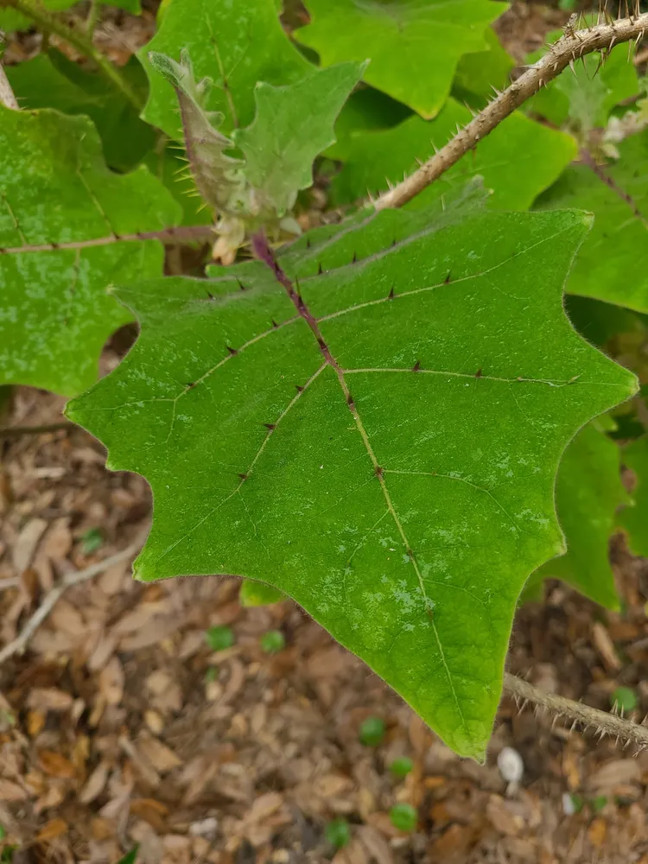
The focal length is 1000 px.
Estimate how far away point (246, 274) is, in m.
0.513
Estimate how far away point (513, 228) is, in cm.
43.1
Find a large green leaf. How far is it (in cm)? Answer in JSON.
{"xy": [370, 435], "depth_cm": 41.0}
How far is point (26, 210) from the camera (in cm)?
52.6
